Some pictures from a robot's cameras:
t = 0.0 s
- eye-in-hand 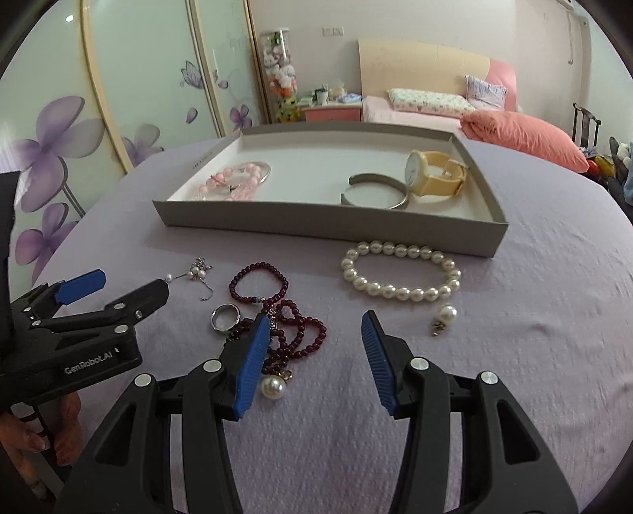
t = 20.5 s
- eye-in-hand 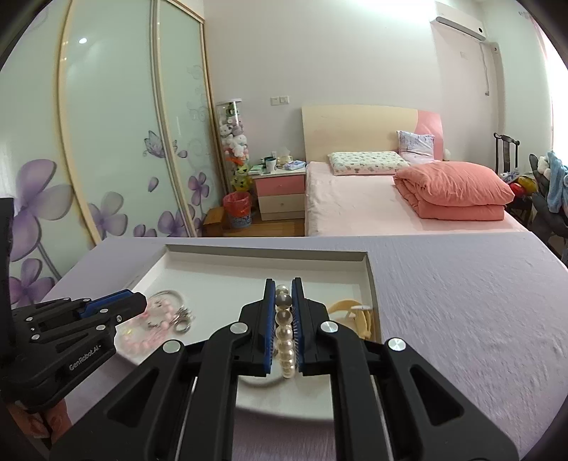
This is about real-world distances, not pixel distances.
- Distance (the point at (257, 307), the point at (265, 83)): 222 centimeters
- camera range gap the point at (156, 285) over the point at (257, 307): 20 centimeters
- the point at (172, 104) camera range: 127 centimeters
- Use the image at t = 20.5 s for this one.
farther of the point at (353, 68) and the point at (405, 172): The point at (353, 68)
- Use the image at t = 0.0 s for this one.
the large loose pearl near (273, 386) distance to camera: 11 centimeters
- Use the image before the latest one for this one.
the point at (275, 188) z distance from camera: 25 centimeters
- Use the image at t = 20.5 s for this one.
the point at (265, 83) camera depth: 177 centimeters
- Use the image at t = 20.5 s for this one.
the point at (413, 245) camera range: 32 centimeters
